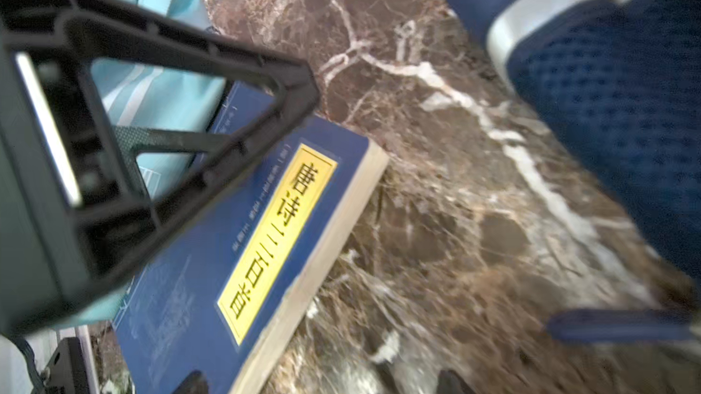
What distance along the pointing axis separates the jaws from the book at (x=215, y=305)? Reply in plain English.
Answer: Looks like 2.4 inches.
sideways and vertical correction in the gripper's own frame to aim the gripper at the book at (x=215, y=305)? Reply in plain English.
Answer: You'd move 2.0 inches to the left and 1.6 inches down.
